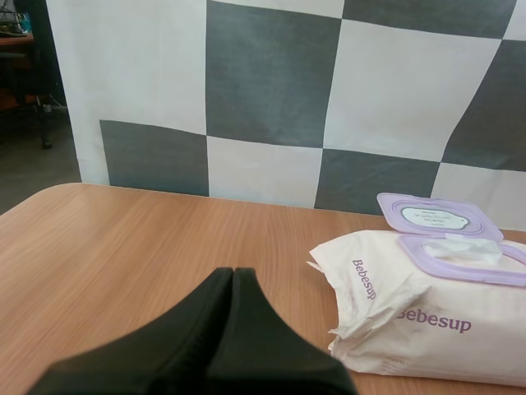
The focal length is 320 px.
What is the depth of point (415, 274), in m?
0.228
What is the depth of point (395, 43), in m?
0.338
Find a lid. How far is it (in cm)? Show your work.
Location: (412, 214)
Opposite edges: (382, 211), (494, 225)
Apparent size = sqrt((494 - 382)^2 + (225 - 211)^2) = 113 px
Physical size ≈ 11.1 cm
Depth = focal length * physical size / apparent size = 320 * 11.1 / 113 = 31.4 cm
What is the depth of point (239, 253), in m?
0.354
